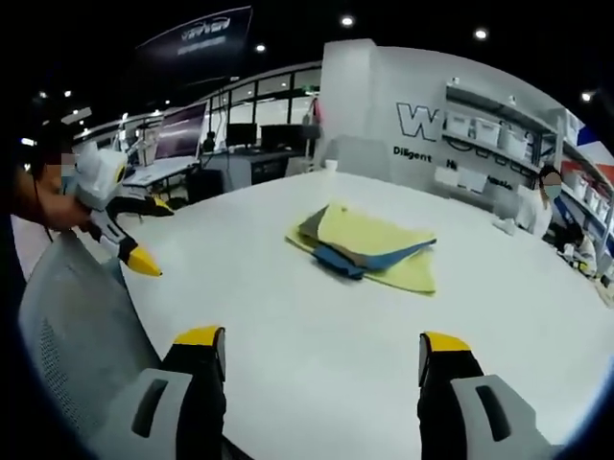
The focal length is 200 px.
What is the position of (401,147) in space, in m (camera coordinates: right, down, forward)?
(1.091, -1.218, 2.319)

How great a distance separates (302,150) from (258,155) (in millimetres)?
750

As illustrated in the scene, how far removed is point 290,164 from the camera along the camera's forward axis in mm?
2491

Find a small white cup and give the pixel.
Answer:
(331,165)

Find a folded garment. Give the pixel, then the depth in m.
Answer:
(370,247), 0.399 m

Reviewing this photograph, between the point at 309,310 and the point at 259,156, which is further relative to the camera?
the point at 259,156

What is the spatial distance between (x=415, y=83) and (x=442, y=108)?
0.845 meters

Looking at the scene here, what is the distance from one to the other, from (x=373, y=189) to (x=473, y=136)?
1646 millimetres

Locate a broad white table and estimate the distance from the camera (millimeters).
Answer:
(318, 317), 247 millimeters

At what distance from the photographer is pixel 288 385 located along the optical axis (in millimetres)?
161

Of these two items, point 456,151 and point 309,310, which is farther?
point 456,151

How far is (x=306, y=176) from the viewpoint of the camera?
100.7 cm

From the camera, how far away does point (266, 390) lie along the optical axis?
15.3 centimetres

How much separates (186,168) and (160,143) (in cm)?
32.8

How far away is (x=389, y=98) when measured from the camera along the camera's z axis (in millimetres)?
2104

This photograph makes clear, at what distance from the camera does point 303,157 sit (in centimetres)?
258.5

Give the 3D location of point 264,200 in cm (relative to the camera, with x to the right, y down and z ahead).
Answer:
(-17.4, -12.5, 63.0)

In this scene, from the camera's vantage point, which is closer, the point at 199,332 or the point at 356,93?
the point at 199,332

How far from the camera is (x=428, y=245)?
439mm

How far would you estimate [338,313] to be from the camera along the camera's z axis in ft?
0.836
